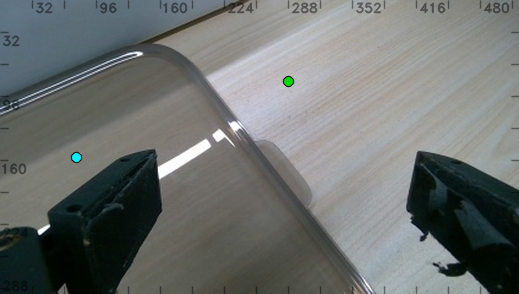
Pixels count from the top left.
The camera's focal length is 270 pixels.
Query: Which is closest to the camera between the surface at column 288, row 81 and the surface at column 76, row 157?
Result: surface at column 76, row 157
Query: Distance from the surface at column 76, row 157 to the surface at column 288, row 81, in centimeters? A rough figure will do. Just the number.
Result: 13
